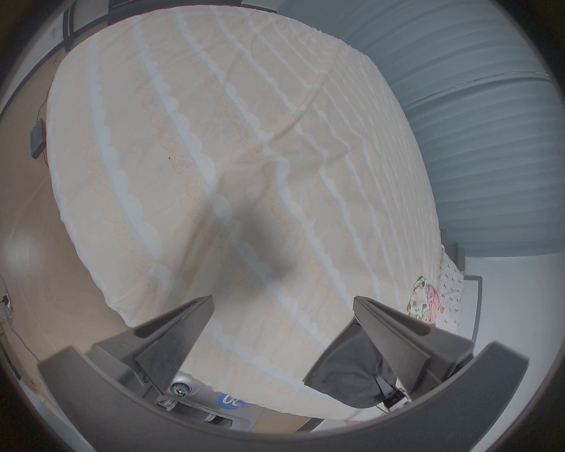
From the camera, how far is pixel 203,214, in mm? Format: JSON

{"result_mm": 131}

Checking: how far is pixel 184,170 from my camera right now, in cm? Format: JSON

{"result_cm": 12.4}

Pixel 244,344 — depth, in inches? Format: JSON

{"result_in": 5.4}

